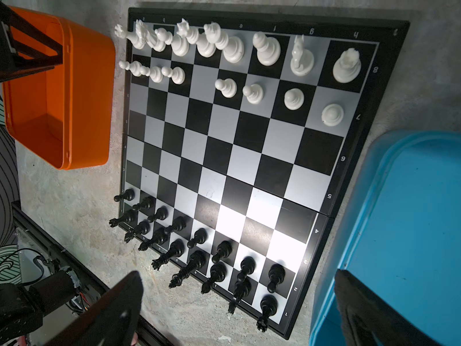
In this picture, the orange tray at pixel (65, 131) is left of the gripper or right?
To grasp the orange tray at pixel (65, 131), the jaws have to slide left.

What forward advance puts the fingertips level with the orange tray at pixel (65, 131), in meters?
The remaining forward travel before the fingers are even with the orange tray at pixel (65, 131) is 0.191 meters.

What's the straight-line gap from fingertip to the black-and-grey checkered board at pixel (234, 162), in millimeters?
Straight-line range from the fingertips to the black-and-grey checkered board at pixel (234, 162): 122 millimeters.

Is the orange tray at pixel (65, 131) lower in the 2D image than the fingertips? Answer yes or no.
No.

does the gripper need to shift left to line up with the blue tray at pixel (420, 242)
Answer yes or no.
no

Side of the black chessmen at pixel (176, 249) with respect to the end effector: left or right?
From the hand's current position, the black chessmen at pixel (176, 249) is to the left.

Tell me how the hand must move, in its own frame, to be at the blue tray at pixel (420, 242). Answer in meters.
Measured from the fingertips in gripper coordinates, the blue tray at pixel (420, 242) lies 0.149 meters right, 0.031 meters down and 0.052 meters forward.

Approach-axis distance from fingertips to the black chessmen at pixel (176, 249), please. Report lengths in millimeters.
Counting only the direction the gripper points, the black chessmen at pixel (176, 249) is ahead of the jaw tips by 116 millimeters.

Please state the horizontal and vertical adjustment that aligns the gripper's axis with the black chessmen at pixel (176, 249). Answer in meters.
To line the gripper up with the black chessmen at pixel (176, 249) in its own frame, it should move 0.074 meters left and 0.106 meters down.

